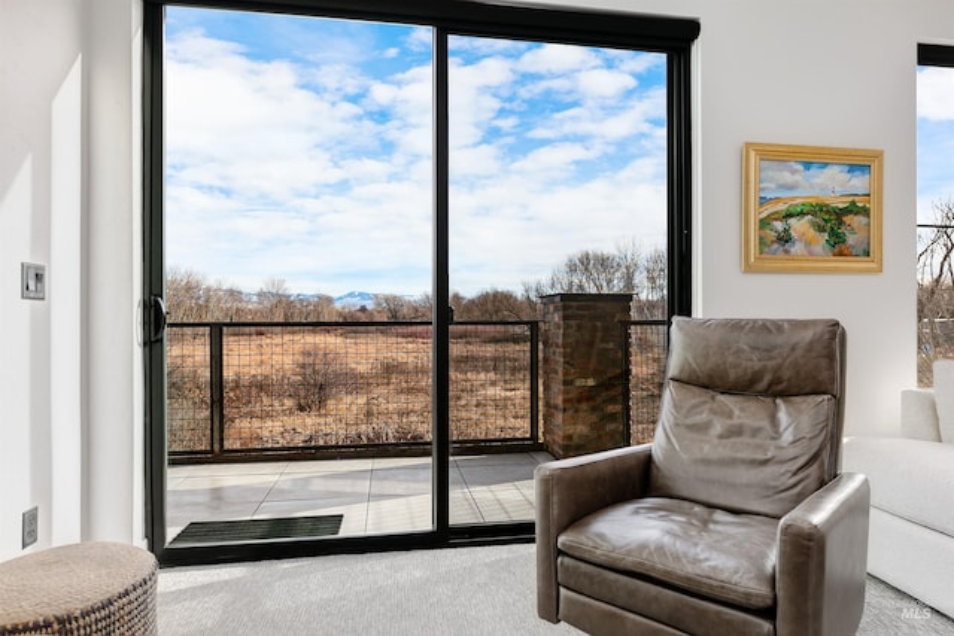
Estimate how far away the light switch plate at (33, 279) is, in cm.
198.9
